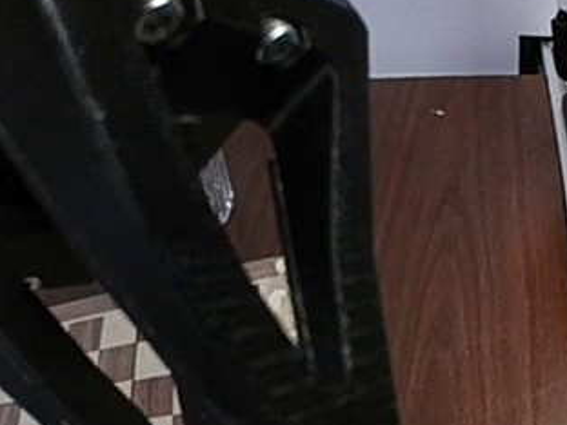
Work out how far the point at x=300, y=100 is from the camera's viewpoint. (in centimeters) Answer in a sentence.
The estimated depth of the point at x=300, y=100 from the camera is 9.3 cm.
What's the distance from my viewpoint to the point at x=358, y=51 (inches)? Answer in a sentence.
The z-distance from the camera to the point at x=358, y=51 is 3.7 in.
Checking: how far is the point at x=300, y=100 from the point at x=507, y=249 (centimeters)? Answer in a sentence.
Measured in 3D, the distance from the point at x=300, y=100 to the point at x=507, y=249 is 36.1 cm.
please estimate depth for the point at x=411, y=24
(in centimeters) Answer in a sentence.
The point at x=411, y=24 has a depth from the camera of 62.5 cm.
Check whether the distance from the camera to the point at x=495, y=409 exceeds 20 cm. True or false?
true
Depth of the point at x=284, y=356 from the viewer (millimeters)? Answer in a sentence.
From where the picture was taken, the point at x=284, y=356 is about 64 mm away.
